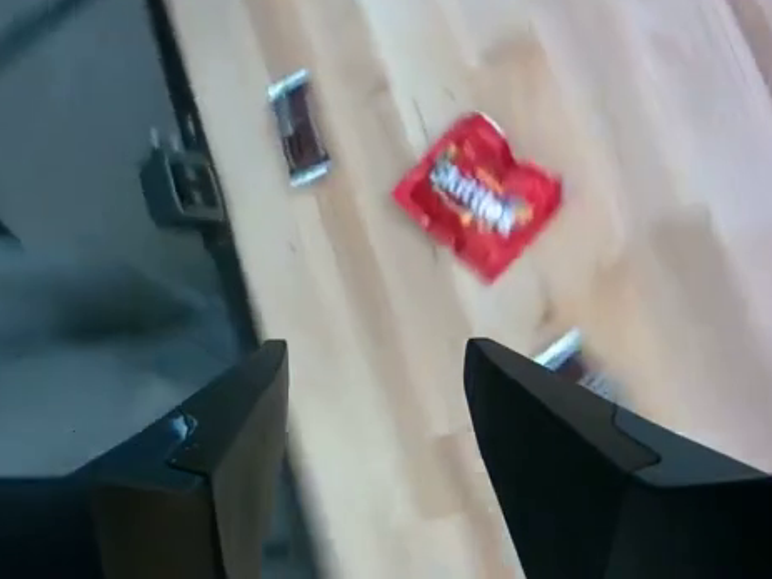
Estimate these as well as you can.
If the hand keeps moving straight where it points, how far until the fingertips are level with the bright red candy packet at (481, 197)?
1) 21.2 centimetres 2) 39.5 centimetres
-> 1
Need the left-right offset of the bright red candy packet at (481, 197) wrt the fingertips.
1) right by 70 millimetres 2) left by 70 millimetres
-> 1
